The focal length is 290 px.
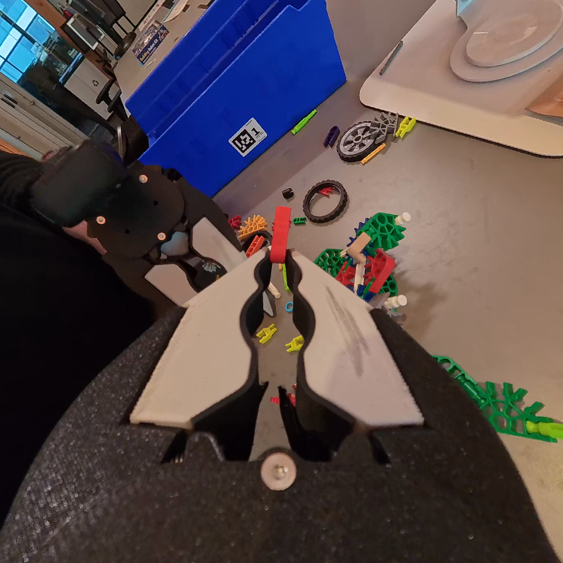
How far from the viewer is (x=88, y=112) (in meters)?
2.538

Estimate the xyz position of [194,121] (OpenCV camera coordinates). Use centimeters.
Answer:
(-9.5, -17.5, 32.3)

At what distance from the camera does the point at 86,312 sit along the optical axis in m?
0.300

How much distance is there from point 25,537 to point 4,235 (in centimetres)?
31.8

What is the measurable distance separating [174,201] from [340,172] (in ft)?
0.546

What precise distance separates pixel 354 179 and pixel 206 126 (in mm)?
179

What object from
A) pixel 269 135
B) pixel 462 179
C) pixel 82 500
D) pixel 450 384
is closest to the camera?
pixel 82 500

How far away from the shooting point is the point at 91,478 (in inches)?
2.11

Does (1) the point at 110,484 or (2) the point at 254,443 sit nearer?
(1) the point at 110,484

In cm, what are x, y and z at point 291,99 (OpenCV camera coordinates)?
(1.1, -21.1, 34.2)

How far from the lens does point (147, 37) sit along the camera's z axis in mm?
1661

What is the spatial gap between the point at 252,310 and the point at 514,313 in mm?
167

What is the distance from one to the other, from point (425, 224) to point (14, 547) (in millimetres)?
252

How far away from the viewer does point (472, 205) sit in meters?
0.213

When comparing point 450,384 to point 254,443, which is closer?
point 450,384

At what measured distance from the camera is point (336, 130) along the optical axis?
0.317 metres

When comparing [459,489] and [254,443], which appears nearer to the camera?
[459,489]

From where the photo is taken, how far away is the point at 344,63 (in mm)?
364

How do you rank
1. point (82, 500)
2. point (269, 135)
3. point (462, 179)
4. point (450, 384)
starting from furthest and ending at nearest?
point (269, 135) > point (462, 179) > point (450, 384) > point (82, 500)

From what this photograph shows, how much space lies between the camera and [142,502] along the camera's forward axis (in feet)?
0.155

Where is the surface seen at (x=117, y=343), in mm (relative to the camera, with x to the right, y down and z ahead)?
(-176, 67, 317)

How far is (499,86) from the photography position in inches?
9.19

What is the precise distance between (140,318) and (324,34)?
37.2 cm
